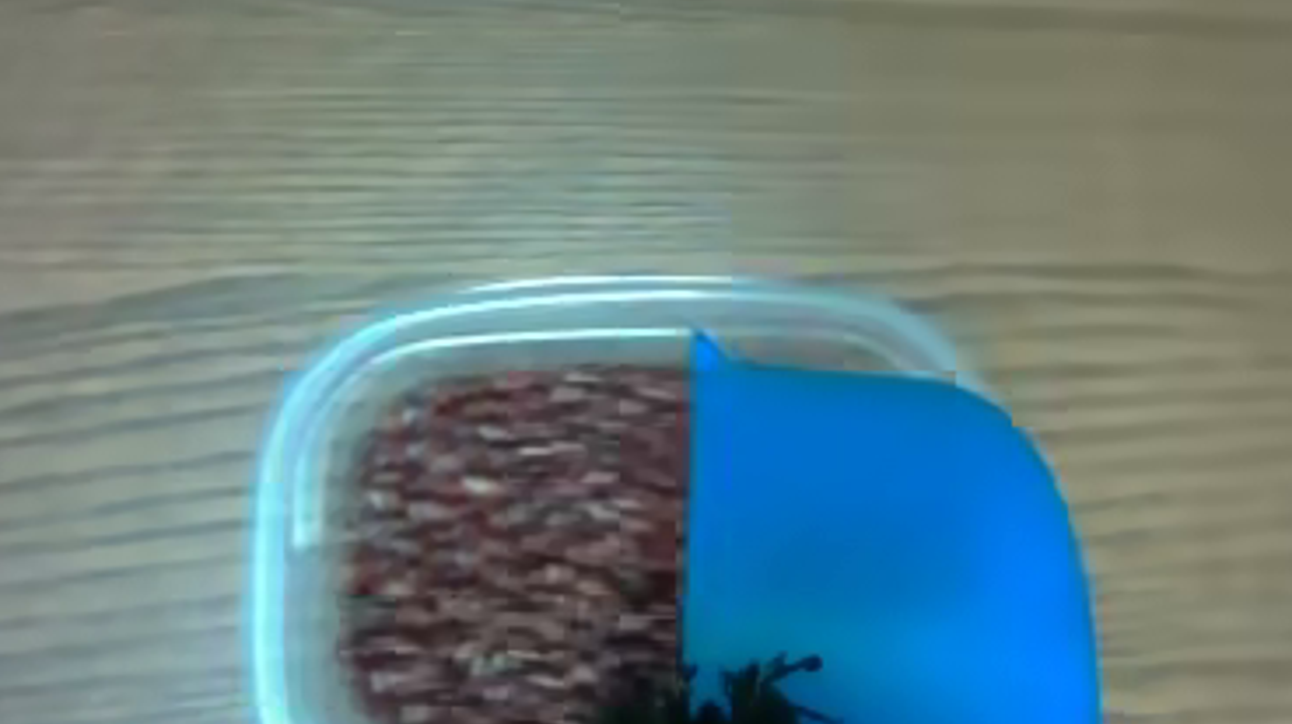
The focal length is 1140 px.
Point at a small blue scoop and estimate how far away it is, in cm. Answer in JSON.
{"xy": [884, 557], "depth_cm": 10.4}
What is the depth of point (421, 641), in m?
0.246
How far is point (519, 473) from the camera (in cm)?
26.1
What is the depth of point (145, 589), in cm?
28.8
